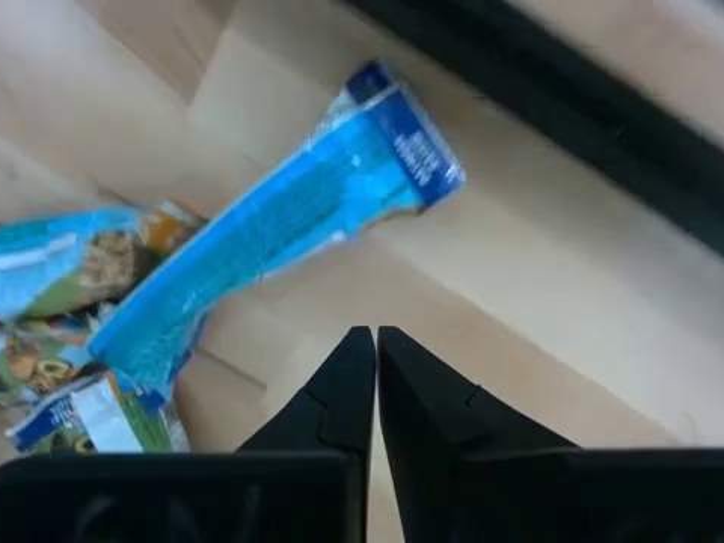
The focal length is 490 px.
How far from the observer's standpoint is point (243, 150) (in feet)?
0.489

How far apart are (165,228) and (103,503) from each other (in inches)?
4.58

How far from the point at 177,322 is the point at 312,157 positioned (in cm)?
6.2

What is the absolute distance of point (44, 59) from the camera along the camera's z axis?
0.147 meters

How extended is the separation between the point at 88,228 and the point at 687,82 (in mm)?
162

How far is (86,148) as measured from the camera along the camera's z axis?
0.517ft

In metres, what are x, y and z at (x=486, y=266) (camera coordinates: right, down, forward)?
(0.038, -0.002, 0.152)

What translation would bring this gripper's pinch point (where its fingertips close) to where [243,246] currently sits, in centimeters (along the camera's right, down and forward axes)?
(-3.7, -2.5, 2.3)

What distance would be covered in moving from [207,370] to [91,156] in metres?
0.087

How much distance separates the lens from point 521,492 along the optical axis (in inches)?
1.82

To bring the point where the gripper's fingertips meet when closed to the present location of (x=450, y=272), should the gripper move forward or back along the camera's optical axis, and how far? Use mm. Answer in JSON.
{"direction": "forward", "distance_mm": 45}

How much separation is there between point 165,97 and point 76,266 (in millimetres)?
58

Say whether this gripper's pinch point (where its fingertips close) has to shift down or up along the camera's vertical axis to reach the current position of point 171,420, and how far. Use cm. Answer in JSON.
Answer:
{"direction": "down", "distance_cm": 4.0}

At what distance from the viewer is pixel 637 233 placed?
14.0 cm

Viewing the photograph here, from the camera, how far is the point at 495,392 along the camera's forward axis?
17.0cm

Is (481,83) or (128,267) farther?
(128,267)

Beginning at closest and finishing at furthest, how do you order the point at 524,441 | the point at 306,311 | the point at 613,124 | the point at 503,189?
the point at 524,441 < the point at 613,124 < the point at 503,189 < the point at 306,311

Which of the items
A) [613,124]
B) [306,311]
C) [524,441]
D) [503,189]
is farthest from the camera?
[306,311]

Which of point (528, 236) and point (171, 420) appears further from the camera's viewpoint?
point (171, 420)

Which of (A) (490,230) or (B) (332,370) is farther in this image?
(A) (490,230)

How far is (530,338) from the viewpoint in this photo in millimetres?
159

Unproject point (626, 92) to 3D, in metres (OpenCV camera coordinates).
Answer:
(0.061, -0.041, 0.115)

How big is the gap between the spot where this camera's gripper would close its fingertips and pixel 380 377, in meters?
0.017

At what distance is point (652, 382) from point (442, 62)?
4.62 inches

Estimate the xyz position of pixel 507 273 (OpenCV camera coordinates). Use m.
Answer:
(0.044, 0.001, 0.152)

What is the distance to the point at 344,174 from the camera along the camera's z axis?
0.423ft

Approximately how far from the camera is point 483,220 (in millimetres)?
146
